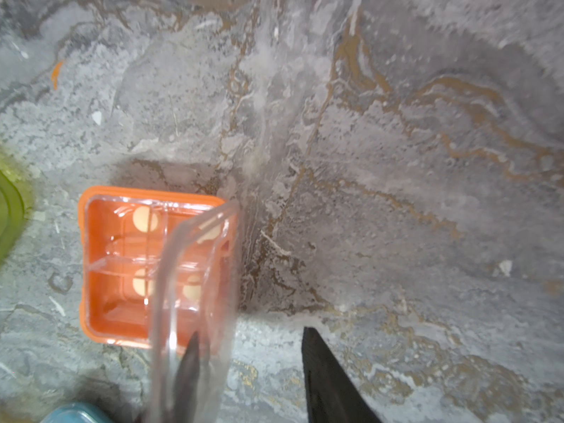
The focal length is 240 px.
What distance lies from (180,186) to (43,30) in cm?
9.7

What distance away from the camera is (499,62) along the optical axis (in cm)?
10.6

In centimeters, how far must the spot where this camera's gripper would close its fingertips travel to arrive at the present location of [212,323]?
2.9

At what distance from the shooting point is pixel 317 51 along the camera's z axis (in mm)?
105

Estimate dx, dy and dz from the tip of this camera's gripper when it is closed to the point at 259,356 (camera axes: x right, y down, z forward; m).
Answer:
(-0.003, 0.021, 0.027)

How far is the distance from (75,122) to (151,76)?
0.045 meters

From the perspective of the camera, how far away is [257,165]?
111 mm

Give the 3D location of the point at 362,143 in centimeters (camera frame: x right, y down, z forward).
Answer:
(3.5, -2.8, 11.0)

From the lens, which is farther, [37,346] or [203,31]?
[37,346]

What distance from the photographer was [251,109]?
0.353 ft

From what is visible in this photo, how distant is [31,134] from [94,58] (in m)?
0.050

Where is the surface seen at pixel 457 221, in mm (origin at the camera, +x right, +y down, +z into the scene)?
(77, 4, 114)

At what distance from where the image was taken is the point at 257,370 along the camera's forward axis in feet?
0.405

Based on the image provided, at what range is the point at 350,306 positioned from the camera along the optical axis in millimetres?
119

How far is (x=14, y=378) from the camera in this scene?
126 millimetres

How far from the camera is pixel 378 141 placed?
0.109 meters

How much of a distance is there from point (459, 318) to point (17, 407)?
25.0cm

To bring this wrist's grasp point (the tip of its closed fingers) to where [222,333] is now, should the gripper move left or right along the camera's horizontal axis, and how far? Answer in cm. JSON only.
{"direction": "left", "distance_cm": 2.1}

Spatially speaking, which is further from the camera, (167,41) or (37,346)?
(37,346)

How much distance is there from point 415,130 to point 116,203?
0.446ft

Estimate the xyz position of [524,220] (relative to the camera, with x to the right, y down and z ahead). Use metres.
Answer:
(0.104, 0.003, 0.113)

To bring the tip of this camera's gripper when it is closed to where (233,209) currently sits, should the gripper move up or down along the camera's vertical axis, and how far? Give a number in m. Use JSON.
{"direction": "up", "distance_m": 0.050}

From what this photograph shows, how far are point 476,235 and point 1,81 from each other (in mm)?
240

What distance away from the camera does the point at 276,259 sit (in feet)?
0.381
